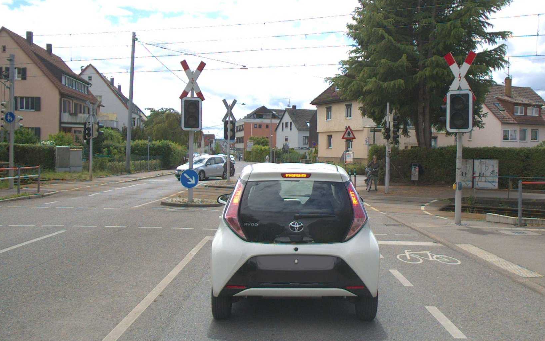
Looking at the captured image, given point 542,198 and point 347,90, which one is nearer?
point 542,198

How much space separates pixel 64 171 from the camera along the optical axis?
111 feet

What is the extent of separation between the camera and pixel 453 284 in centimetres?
681

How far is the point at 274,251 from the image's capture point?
4.94 m

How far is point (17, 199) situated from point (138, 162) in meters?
26.5

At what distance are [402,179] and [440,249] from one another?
800 inches

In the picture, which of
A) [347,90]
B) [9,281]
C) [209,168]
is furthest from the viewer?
[209,168]

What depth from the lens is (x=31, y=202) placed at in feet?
60.3

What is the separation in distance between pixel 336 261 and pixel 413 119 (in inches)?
1102

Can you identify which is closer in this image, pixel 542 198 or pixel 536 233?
pixel 536 233

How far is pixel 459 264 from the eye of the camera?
818 centimetres

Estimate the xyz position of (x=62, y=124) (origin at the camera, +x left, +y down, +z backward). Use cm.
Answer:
(2105, -437, -5486)

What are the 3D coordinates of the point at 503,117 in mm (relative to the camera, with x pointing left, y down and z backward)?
(-24940, -5461, -56932)

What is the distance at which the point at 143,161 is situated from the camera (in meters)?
47.4

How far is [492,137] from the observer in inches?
2271

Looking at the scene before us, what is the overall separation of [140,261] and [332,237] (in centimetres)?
402

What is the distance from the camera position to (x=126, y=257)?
8.39 m

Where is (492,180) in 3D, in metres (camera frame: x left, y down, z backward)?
(-10.67, 0.46, -25.75)

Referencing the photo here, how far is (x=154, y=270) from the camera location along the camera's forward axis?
7.38 metres

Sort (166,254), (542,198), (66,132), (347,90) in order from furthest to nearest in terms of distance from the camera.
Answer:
(66,132)
(347,90)
(542,198)
(166,254)

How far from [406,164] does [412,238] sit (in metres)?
17.5

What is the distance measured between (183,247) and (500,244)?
5800 millimetres
